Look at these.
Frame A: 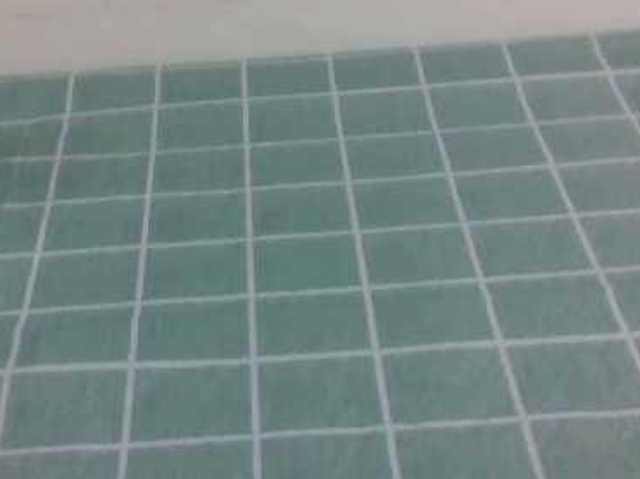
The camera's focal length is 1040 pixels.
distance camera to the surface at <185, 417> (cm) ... 38.2
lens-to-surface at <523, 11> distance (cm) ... 60.9
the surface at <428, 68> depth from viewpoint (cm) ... 58.3
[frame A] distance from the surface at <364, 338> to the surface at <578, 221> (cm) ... 12.1
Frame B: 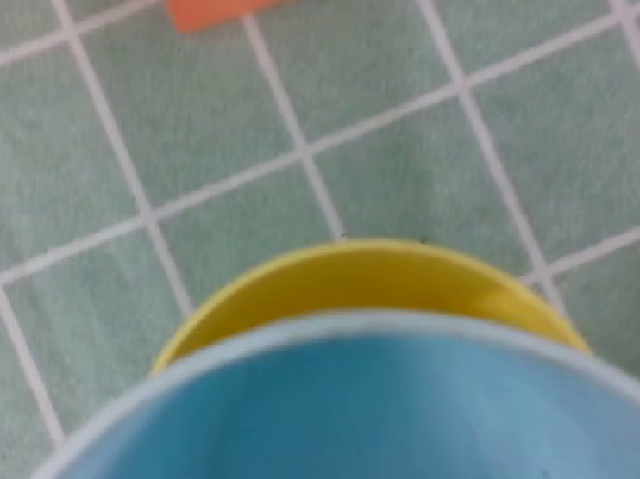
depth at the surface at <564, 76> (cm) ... 26.0
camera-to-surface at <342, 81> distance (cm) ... 25.8
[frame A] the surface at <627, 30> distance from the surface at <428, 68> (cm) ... 11.7
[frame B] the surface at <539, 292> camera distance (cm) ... 25.5
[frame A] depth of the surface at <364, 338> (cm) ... 41.4
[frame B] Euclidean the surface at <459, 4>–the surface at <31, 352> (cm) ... 13.4
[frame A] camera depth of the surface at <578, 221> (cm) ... 47.2
